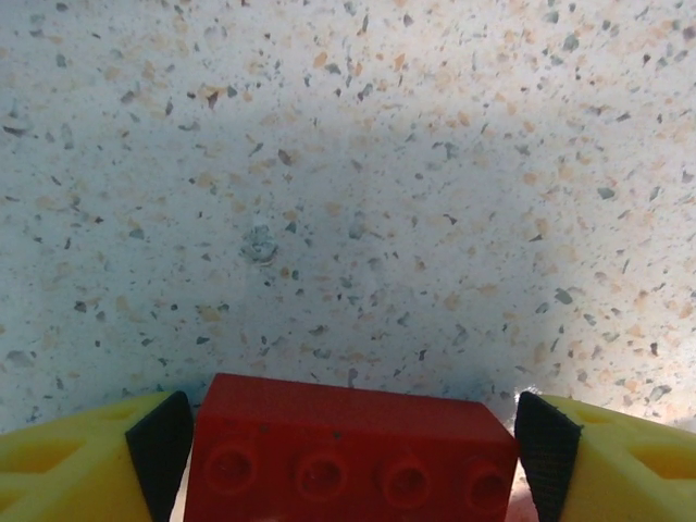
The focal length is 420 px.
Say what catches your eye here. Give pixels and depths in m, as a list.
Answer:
- red brick (348,452): 0.080 m

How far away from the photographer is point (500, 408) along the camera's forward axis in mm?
103

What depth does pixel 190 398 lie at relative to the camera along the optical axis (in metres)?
0.094

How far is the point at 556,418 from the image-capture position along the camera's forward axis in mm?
77

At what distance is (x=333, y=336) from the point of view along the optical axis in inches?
3.79

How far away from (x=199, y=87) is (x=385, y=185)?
1.73 inches

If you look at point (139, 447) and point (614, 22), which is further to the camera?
point (614, 22)

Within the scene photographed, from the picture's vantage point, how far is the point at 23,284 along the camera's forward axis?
8.7 centimetres

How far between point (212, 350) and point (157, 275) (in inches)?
0.80

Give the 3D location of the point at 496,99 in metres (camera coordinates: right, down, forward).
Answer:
(0.033, -0.036, 0.094)

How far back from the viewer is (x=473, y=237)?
0.097 m

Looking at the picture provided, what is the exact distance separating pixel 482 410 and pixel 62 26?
0.393 feet

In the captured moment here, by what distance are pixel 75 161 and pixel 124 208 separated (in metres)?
0.013

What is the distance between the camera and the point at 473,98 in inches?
3.68

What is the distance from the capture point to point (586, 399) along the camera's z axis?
0.347 feet

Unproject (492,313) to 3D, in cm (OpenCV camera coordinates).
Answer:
(3.4, 1.3, 10.0)

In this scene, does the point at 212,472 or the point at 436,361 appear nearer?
the point at 212,472
